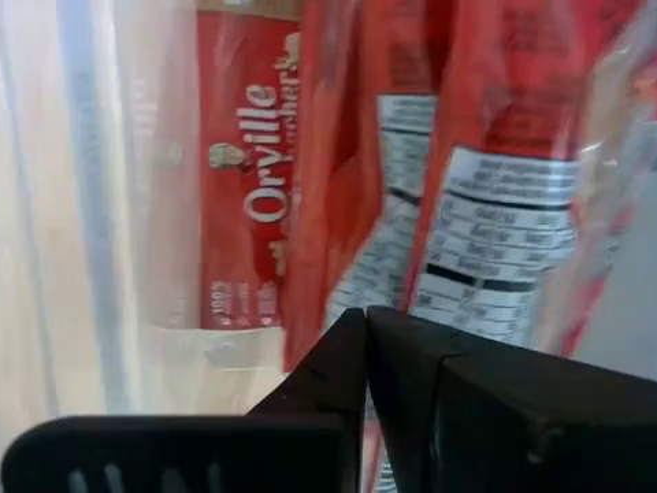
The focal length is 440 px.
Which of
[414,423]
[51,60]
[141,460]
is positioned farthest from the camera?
[51,60]

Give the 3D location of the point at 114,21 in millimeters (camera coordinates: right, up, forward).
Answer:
(-89, 93, 181)

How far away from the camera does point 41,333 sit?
0.692 ft

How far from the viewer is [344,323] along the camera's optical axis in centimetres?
9.3

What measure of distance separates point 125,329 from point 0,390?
67 mm

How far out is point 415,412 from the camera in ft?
0.21

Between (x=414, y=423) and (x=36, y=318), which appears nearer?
(x=414, y=423)

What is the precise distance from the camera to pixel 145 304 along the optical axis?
8.67 inches

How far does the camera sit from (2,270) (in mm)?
198

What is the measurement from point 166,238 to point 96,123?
0.193 feet

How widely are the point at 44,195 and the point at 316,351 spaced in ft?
0.57

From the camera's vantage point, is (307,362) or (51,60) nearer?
(307,362)

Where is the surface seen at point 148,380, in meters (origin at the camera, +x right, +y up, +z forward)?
(-0.096, -0.071, 0.233)

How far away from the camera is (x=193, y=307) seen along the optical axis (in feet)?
0.74

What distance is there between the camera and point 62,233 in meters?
0.20

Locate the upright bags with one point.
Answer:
(326, 260)

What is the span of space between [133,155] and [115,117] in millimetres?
18

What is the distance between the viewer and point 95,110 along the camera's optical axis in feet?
0.62
